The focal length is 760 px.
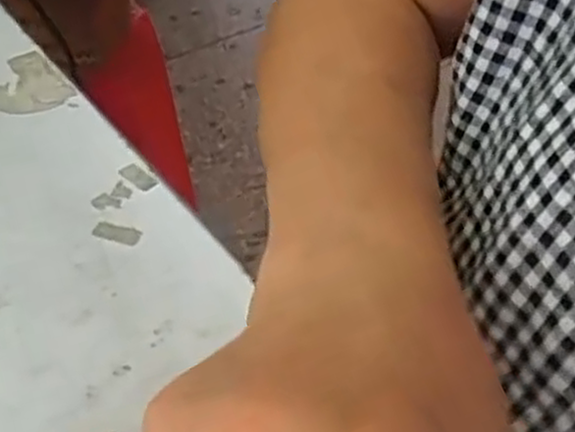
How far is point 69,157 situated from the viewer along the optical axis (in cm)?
33.8

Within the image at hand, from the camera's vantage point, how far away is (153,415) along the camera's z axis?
18.4 cm

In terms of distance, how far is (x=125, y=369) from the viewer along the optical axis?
0.837 ft

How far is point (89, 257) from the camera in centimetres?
29.3

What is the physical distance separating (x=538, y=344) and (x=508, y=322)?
0.47 inches

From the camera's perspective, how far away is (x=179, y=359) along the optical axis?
0.259m

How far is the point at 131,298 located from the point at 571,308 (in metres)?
0.143

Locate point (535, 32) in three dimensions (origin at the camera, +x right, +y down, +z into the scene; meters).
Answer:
(0.078, -0.060, 0.262)

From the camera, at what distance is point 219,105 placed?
1.645m

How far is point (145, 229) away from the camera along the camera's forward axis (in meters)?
0.306

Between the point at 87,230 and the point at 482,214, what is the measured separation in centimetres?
14.8

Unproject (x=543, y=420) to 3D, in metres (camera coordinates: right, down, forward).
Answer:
(0.070, 0.057, 0.238)

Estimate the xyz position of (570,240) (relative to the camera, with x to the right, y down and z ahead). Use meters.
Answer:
(0.073, 0.006, 0.221)

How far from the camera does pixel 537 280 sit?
23.2 centimetres

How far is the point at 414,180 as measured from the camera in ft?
0.797
